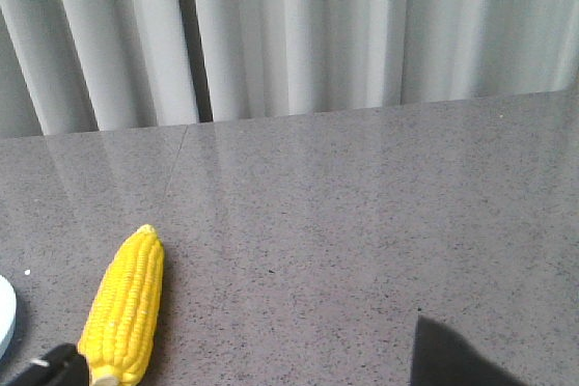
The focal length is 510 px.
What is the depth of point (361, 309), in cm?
39.6
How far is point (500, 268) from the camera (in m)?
0.42
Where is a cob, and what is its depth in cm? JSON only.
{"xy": [116, 339], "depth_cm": 33.7}
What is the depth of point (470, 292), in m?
0.40
